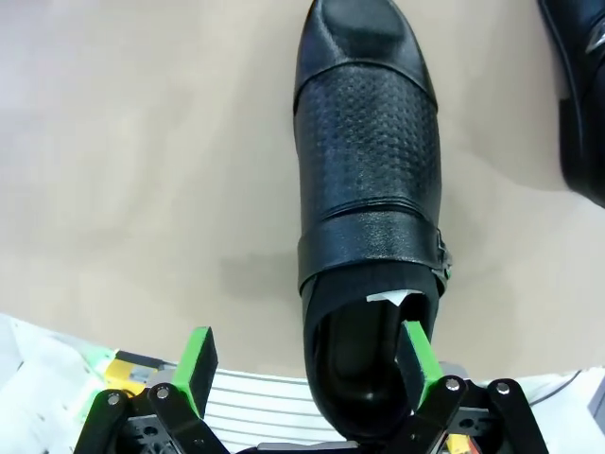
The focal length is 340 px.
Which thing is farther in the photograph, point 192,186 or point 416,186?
point 192,186

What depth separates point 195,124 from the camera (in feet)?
0.701

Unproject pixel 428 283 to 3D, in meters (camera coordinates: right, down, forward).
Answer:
(0.054, 0.021, 0.141)

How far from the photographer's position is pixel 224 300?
249mm

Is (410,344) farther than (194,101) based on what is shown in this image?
No

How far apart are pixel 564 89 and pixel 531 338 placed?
21.3cm

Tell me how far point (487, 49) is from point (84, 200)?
31.9cm

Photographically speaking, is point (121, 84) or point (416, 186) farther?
point (121, 84)

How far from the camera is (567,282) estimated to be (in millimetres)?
234

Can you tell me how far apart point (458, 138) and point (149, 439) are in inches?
9.19

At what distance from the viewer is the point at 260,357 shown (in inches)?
10.35

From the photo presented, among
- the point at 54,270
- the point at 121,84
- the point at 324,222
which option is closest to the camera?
the point at 324,222

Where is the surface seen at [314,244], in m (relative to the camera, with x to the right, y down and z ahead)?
(0.005, 0.004, 0.152)

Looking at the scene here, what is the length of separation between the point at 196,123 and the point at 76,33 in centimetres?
13.7

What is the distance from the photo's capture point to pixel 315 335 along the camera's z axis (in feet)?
0.504

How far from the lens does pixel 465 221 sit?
22.4cm

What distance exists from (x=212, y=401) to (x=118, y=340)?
23.8 centimetres

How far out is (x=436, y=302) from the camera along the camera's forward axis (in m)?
0.147

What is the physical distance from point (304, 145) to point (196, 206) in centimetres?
9.8

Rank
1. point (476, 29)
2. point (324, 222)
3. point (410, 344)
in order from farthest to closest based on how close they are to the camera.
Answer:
point (476, 29)
point (324, 222)
point (410, 344)

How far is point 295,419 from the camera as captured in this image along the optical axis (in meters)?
0.451

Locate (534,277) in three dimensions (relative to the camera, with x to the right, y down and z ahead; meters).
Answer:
(0.190, 0.035, 0.234)

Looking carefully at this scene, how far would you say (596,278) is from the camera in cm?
23.2
